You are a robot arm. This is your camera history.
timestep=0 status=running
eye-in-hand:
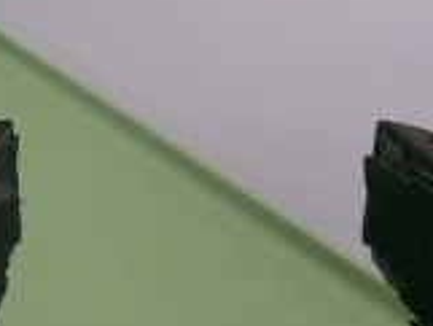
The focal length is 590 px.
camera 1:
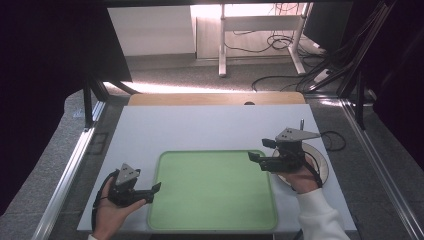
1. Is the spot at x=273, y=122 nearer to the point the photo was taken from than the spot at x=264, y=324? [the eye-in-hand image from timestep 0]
No.
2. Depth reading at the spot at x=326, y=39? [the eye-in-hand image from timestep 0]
Around 377 millimeters.
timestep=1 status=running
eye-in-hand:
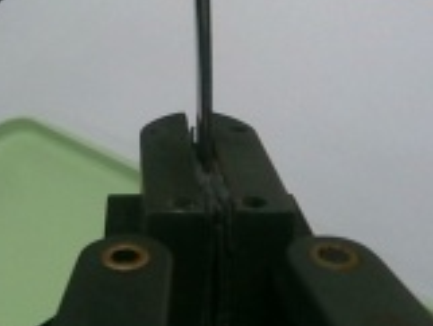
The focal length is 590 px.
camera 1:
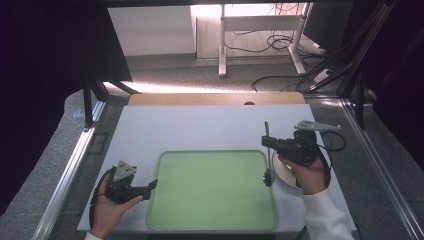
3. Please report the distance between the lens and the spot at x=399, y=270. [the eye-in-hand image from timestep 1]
Around 299 millimeters.
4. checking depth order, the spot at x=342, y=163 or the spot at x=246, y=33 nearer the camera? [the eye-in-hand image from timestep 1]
The spot at x=342, y=163.
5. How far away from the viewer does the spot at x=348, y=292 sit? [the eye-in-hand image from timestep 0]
Around 268 millimeters.
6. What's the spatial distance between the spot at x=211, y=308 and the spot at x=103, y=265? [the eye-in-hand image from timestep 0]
Around 55 millimeters.
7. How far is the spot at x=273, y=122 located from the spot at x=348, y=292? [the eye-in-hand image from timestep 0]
Around 107 millimeters.
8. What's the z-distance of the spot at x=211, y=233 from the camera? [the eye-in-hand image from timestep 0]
Around 289 millimeters.
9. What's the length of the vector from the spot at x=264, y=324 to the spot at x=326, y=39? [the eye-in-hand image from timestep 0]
Around 194 millimeters.
